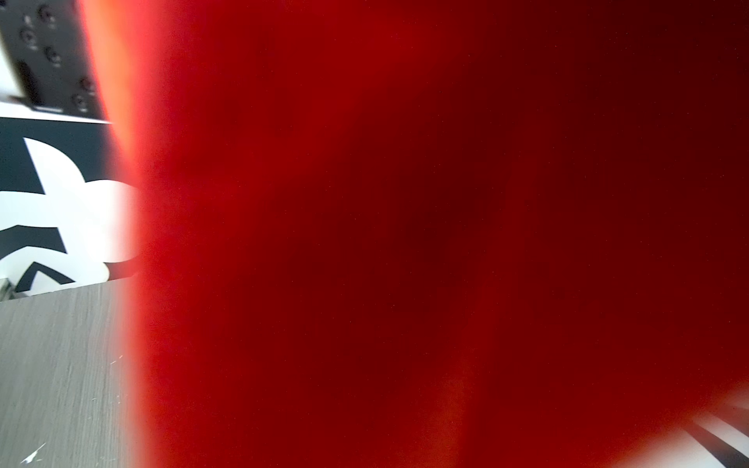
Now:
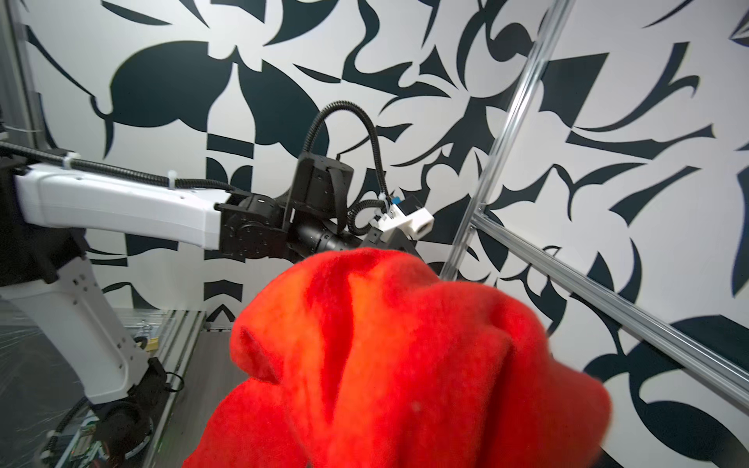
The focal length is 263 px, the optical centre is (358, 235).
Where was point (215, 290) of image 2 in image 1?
[15, 243]
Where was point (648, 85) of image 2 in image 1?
out of view
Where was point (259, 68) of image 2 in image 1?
out of view
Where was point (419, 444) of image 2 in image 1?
moved
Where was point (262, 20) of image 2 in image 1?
out of view
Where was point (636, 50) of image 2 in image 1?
out of view
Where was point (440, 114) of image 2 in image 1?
out of view
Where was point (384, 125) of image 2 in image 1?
out of view
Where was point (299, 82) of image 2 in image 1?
out of view
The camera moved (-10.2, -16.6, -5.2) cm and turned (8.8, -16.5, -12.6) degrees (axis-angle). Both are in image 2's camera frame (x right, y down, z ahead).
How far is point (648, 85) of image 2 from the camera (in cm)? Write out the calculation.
Same point in image 1: out of view, so can't triangulate
Estimated depth: about 45.5 cm
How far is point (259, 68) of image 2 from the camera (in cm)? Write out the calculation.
Same point in image 1: out of view, so can't triangulate
Estimated depth: about 53.9 cm
